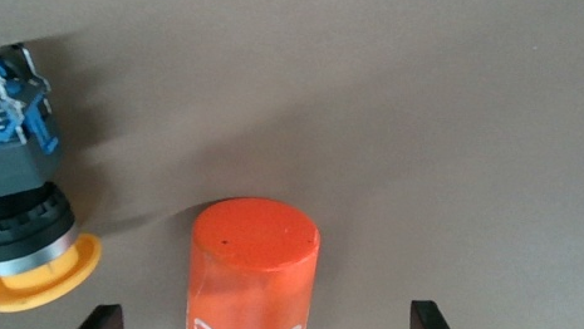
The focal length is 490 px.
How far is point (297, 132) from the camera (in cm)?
18.8
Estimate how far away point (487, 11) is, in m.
0.19
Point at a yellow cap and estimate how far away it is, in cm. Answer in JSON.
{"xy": [27, 290], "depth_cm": 15.5}
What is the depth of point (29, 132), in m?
0.14
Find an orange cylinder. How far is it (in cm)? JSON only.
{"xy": [255, 246], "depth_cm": 16.5}
